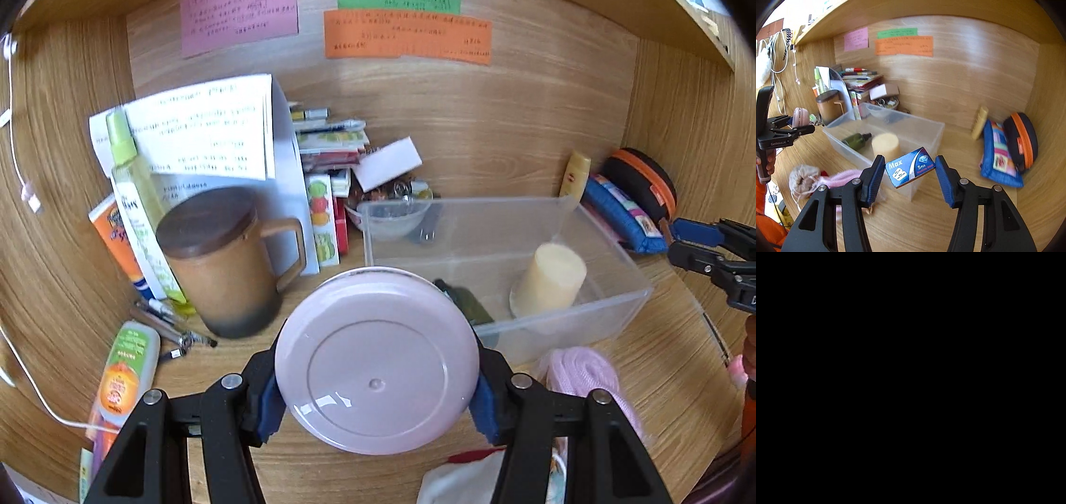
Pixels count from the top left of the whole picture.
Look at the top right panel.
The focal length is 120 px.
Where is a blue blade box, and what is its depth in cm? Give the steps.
Position in the image: (910, 167)
Endpoints: (888, 177), (930, 155)
Size in pixels = √((930 - 888)² + (177 - 155)²) = 47 px
True size ≈ 4.9 cm
Distance = focal length × true size / size in pixels = 120 × 4.9 / 47 = 12.5 cm
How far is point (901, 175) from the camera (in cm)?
11.2
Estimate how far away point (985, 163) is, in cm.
20.0
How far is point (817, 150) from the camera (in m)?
0.285
